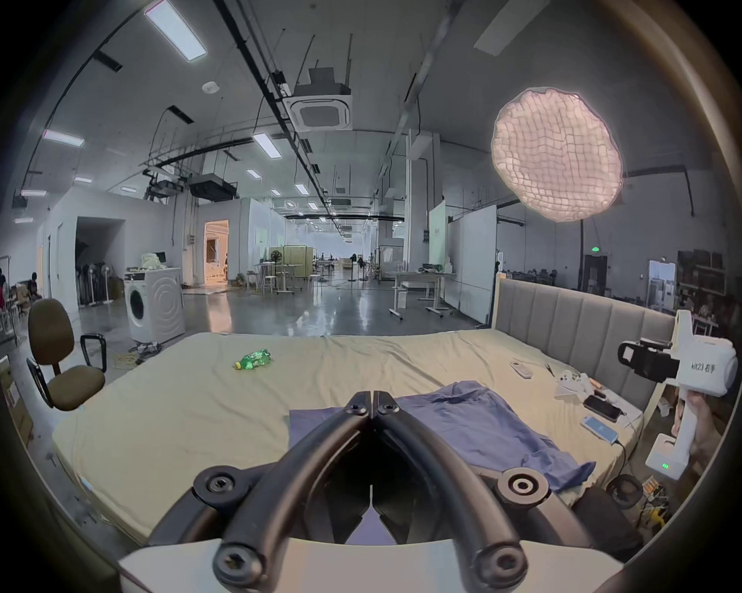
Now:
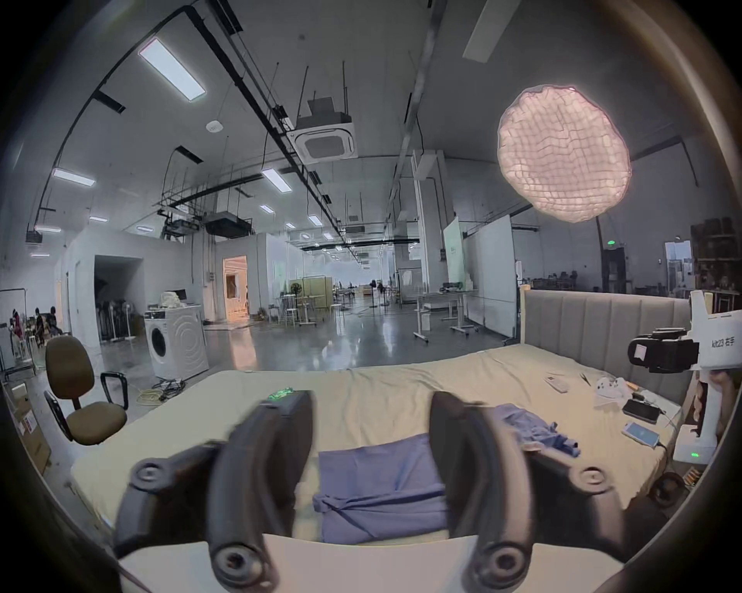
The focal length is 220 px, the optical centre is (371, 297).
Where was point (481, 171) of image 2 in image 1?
[474, 159]
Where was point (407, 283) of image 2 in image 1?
[387, 260]
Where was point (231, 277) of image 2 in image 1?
[211, 241]
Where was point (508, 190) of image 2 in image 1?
[498, 181]
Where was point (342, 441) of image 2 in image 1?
[312, 401]
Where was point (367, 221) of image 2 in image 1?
[354, 195]
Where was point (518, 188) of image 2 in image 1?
[506, 180]
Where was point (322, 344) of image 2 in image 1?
[298, 314]
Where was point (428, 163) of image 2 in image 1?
[422, 144]
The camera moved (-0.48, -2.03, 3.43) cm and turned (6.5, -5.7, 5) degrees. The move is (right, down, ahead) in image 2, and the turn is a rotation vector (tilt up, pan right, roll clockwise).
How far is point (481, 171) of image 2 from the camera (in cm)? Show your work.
Same point in image 1: (474, 159)
Lens distortion: too large to triangulate
Depth ≈ 646.7 cm
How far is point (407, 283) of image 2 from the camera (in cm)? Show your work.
Same point in image 1: (387, 260)
Lens distortion: small
With the camera's turn undone = (387, 260) rotated by (-6.5, 5.7, -5) degrees = (407, 283)
Shift in x = 407 − 407 = 0 px, too small to triangulate
Depth ≈ 737.4 cm
